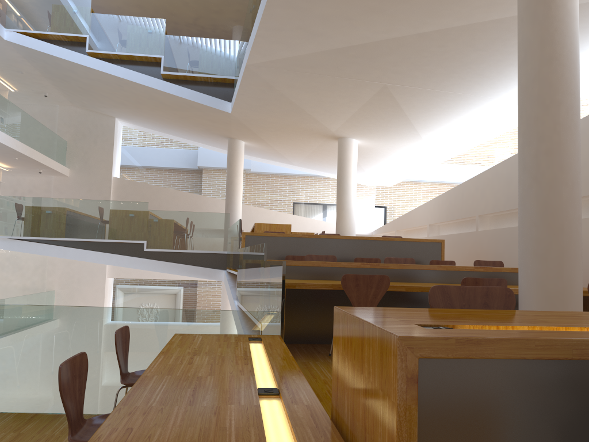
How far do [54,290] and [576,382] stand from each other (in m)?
14.6

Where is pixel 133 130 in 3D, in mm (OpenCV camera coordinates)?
(-4678, -2627, 14791)

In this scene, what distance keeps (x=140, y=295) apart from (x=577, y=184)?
1276 centimetres

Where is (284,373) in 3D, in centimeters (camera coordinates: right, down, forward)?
(-5, 74, 246)

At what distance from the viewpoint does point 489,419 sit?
1181 millimetres

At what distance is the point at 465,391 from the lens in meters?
1.18

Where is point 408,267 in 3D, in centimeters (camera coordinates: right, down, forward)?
(113, 46, 504)

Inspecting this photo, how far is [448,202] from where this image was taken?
9.79m

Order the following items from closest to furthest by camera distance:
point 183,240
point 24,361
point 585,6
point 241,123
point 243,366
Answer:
point 243,366, point 24,361, point 585,6, point 183,240, point 241,123

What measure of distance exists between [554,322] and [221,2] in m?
12.2

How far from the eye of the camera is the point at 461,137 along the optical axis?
9628 mm

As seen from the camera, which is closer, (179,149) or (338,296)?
(338,296)

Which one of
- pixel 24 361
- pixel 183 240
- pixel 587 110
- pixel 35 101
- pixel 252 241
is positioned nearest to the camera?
pixel 24 361

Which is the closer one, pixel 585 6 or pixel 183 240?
pixel 585 6

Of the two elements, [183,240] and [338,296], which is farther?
[183,240]

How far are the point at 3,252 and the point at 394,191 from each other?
1004 centimetres

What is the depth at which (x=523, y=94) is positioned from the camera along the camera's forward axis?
3.88 m

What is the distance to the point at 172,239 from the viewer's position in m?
10.1

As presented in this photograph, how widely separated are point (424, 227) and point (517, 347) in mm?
10542

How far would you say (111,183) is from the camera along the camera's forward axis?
14286 mm

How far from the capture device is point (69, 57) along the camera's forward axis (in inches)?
399

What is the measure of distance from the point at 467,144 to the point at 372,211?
6.26m

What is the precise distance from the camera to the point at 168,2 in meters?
12.4
